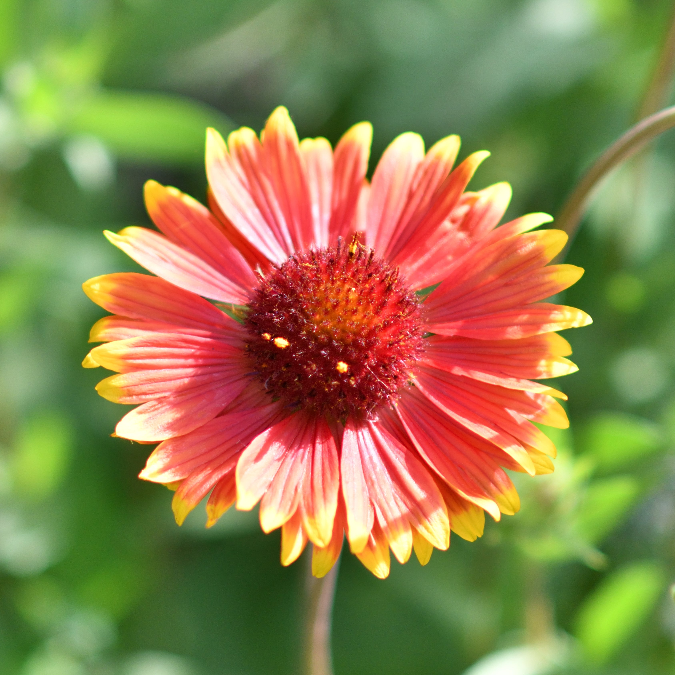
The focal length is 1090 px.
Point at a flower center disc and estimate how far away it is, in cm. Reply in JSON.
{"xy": [335, 331], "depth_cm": 14.9}
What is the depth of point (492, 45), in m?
0.220
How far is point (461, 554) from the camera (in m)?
0.202
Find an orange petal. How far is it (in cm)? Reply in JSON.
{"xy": [289, 177], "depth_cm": 15.5}
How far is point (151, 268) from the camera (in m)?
0.144
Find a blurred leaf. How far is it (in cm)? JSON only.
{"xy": [150, 125], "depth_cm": 18.6}
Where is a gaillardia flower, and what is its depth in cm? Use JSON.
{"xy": [339, 342], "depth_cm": 14.9}
